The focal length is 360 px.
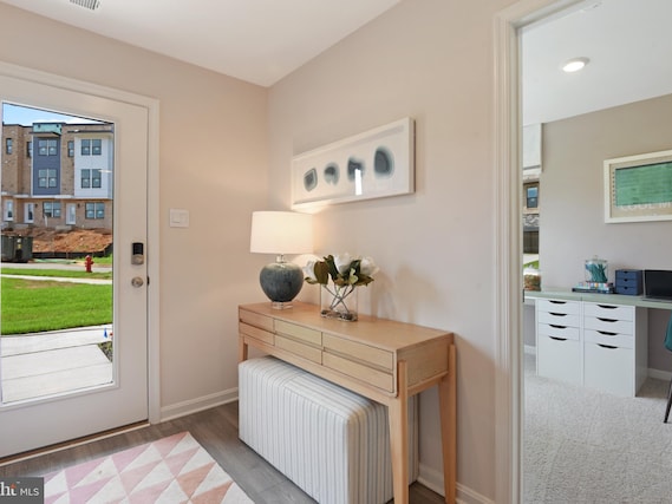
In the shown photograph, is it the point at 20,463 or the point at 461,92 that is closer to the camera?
the point at 461,92

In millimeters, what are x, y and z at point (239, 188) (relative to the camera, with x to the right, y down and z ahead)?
(-734, -484, 2732)

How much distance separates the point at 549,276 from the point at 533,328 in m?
0.56

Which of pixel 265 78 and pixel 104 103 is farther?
pixel 265 78

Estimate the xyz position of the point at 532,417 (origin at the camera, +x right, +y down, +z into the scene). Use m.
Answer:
(1.33, 1.12, 2.42)

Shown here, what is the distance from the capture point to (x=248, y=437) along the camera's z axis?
2033 mm

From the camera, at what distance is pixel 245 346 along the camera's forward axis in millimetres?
2355

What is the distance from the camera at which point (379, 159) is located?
1.92 m

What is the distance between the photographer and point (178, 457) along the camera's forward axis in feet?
6.34

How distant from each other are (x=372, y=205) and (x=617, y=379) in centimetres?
247

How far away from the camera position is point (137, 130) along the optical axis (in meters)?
2.29

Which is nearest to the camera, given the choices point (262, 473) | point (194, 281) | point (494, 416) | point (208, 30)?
point (494, 416)

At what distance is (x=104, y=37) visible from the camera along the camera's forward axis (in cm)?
219

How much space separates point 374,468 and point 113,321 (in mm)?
1752

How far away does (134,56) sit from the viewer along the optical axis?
7.54 ft

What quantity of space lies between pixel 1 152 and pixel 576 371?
422 centimetres

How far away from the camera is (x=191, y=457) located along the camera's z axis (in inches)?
76.0

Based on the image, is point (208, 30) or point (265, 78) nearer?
point (208, 30)

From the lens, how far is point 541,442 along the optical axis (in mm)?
2103

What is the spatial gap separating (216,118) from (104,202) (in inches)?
37.8

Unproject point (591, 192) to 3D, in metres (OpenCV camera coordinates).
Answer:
(2.40, -0.55, 3.34)

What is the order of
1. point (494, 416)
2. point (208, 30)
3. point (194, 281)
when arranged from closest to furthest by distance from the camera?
point (494, 416), point (208, 30), point (194, 281)

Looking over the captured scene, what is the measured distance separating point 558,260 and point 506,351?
104 inches
